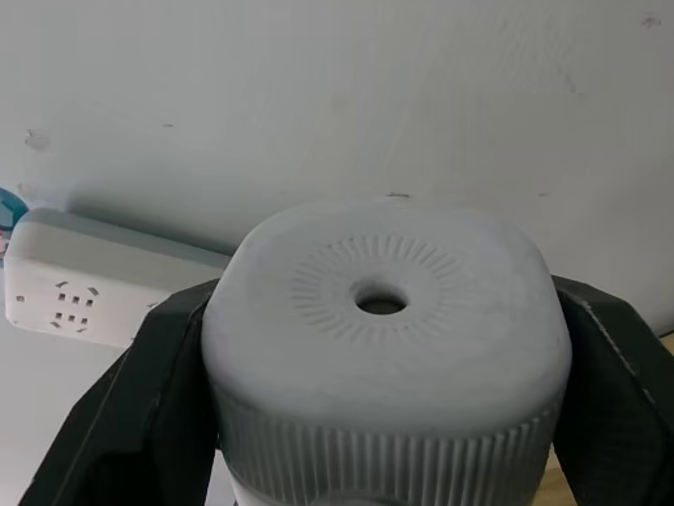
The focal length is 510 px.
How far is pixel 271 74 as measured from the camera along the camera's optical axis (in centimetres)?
17.8

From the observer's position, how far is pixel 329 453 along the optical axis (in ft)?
0.212

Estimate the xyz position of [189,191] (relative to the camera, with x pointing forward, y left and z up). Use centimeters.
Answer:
(22.9, 6.7, 2.8)

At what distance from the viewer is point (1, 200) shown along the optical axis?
0.762 ft

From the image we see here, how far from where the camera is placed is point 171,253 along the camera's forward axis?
240mm

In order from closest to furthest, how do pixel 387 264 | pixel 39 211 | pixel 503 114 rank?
pixel 387 264 < pixel 503 114 < pixel 39 211

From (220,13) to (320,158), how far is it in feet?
0.229

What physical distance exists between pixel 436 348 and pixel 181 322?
0.037 meters

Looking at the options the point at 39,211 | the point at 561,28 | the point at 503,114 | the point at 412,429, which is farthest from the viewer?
the point at 39,211

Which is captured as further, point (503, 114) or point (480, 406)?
point (503, 114)

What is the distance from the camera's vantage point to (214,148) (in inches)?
8.14

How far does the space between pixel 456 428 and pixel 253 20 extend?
0.144 meters

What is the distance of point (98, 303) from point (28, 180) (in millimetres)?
66

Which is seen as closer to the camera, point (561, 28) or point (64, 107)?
point (561, 28)

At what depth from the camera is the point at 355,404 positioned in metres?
0.064

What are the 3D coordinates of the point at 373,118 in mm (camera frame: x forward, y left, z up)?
(192, -14, 51)

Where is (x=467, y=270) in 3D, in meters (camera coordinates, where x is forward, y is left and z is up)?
(0.082, -0.021, -0.003)

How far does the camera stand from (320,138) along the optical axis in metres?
0.201

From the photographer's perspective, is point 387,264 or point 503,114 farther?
point 503,114

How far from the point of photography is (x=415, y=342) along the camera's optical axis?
7.1 centimetres

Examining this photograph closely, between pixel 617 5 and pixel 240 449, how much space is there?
16.5 cm

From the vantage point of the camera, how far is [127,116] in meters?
0.194

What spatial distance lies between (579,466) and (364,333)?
1.46 inches
